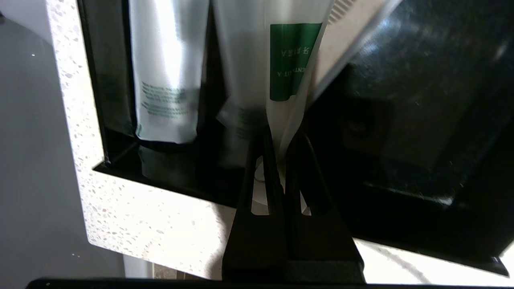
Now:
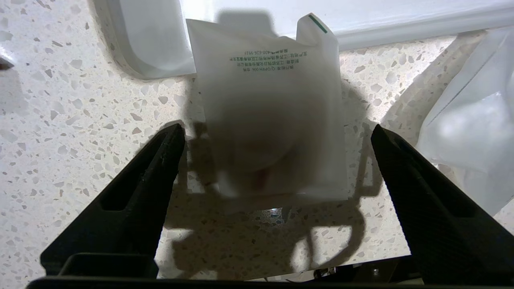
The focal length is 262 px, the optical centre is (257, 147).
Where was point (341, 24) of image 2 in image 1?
out of view
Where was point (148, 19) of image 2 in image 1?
out of view
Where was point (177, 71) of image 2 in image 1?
out of view
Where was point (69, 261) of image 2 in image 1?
on the gripper
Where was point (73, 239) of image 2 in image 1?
on the gripper
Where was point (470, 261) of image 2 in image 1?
on the gripper
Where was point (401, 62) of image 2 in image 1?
out of view
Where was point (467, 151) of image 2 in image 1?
out of view
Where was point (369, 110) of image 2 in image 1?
out of view
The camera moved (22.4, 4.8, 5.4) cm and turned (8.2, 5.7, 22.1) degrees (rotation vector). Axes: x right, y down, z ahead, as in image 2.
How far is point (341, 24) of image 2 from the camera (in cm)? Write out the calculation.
Match in image 1: out of view, so can't triangulate
Estimated depth ≈ 11.8 cm
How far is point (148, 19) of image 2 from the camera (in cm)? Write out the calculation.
Match in image 1: out of view, so can't triangulate
Estimated depth ≈ 11.3 cm
